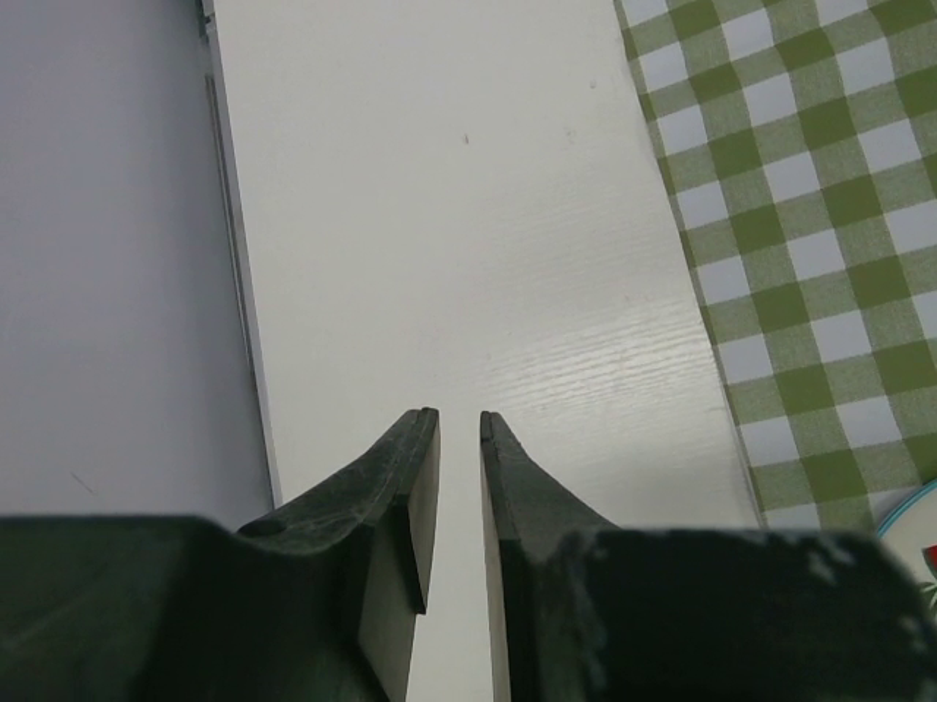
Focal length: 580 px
Is the green-and-white checked cloth at x=792, y=108 left or right of the gripper, and by how much?
Should be 186 mm to the right.

How far forward is the green-and-white checked cloth at x=792, y=108, measured from the fingertips along where the gripper points?
Approx. 240 mm.

